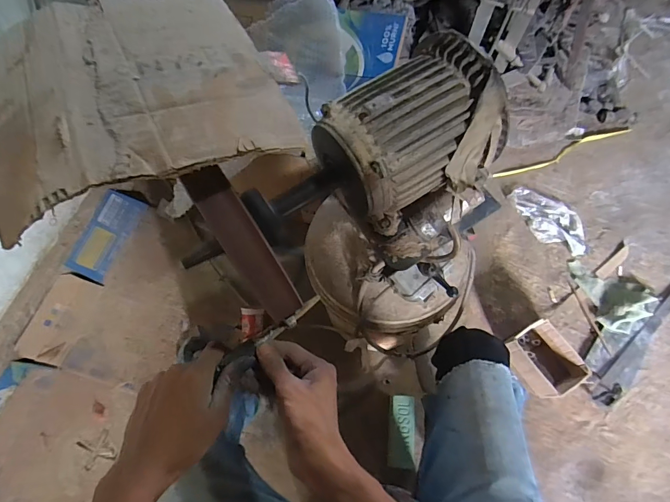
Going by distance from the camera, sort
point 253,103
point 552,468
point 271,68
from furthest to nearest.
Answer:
point 552,468
point 271,68
point 253,103

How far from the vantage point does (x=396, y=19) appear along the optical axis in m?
0.885

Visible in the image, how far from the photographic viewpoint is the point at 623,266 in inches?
41.82

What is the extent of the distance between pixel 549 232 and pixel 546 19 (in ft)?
2.009

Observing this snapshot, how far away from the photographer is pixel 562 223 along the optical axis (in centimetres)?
110.0

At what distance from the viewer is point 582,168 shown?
46.70 inches

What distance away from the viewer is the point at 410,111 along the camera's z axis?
0.349m

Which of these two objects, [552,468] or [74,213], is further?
[74,213]

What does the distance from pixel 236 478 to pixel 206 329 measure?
59.9 centimetres

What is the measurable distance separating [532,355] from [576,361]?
9.9cm

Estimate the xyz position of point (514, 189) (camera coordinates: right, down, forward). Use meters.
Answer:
(0.557, -0.190, 1.161)

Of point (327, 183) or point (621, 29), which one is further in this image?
point (621, 29)

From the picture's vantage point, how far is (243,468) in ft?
1.652

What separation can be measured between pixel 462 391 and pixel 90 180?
0.530m

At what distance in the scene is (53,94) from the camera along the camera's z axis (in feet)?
0.864

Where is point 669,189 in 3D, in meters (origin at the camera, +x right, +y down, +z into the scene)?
(1.022, -0.189, 1.139)

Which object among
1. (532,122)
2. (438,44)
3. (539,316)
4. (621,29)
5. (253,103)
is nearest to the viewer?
(253,103)

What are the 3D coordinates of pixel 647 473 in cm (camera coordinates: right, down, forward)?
(74.5, 52.9, 88.8)

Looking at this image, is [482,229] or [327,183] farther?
[482,229]

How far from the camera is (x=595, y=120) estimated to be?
4.064 ft

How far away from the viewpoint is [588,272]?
41.44 inches

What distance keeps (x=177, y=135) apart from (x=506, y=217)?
1.059 metres

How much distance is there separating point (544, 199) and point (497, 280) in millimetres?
310
